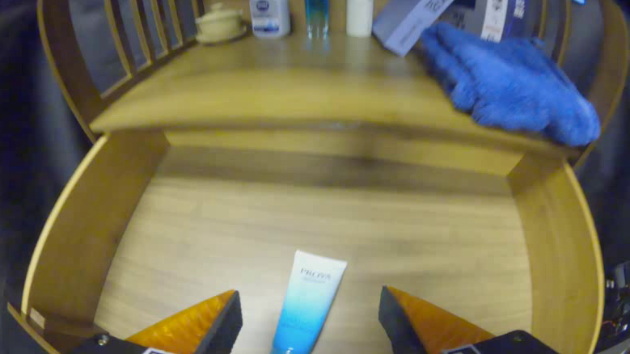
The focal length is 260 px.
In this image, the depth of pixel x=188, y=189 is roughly 12 inches.
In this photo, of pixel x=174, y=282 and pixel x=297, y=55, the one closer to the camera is pixel x=174, y=282.
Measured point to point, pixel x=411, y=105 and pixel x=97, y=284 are 16 inches apart.
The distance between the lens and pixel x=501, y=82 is 7 inches.
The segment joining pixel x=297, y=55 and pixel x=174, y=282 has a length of 14 inches.
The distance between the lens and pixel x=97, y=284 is 8 inches.
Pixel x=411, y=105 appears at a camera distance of 9 inches.
